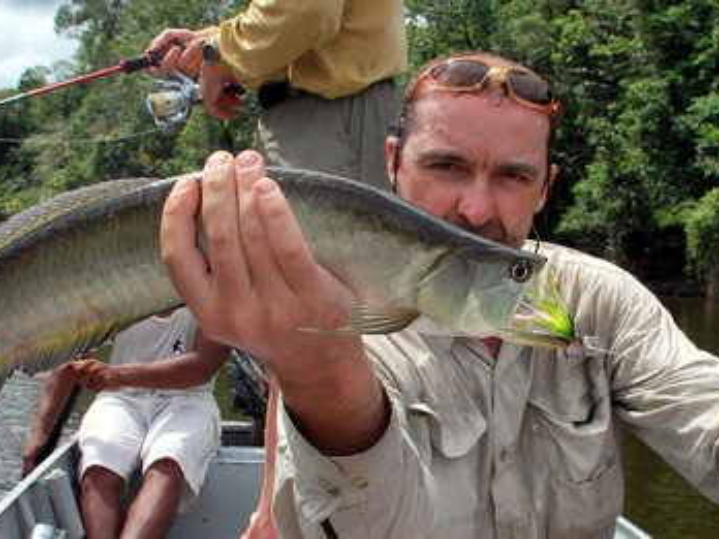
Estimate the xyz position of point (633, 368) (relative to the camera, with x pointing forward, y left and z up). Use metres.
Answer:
(2.85, -0.69, -0.25)

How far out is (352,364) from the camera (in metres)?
2.07

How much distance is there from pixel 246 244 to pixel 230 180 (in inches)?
4.5

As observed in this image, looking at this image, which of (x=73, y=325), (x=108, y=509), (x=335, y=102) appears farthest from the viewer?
(x=108, y=509)

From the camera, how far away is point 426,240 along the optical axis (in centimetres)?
200

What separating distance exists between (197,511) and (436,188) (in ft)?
14.2

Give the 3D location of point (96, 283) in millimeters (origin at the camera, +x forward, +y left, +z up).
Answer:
(2123, 487, -27)

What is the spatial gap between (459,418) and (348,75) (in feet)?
5.45

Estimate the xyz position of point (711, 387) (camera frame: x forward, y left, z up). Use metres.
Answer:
(2.72, -0.86, -0.29)

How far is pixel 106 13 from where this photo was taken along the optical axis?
222 ft

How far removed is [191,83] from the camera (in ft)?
17.5

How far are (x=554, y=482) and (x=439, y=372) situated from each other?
15.1 inches

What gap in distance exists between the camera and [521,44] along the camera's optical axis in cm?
3895

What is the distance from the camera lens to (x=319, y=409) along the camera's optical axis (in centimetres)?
212

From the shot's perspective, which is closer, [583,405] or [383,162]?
[583,405]

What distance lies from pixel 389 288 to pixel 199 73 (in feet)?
8.34

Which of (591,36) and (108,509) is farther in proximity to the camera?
(591,36)

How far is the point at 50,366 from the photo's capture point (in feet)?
7.26

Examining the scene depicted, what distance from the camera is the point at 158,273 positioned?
211 centimetres

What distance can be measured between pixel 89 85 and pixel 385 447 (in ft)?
219

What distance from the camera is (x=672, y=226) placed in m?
36.9

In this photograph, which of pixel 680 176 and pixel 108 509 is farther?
pixel 680 176

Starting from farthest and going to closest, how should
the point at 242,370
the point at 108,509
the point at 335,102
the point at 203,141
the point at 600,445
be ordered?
the point at 203,141 > the point at 242,370 > the point at 108,509 > the point at 335,102 > the point at 600,445
